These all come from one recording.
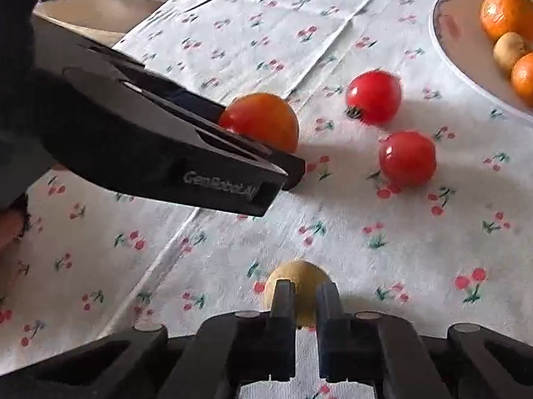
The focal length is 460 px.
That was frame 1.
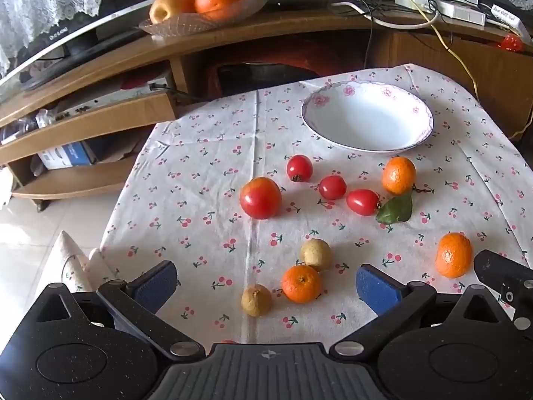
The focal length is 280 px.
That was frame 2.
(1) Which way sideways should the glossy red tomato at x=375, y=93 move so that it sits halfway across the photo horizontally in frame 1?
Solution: left
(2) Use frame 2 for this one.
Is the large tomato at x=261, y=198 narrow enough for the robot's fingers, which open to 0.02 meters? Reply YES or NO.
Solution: NO
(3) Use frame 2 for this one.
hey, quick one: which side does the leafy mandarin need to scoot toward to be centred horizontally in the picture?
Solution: left
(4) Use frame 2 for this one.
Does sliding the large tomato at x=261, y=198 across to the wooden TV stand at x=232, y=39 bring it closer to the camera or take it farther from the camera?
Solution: farther
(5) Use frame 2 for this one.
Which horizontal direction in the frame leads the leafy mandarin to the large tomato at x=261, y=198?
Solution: left
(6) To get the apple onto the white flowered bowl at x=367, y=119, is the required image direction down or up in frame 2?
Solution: down
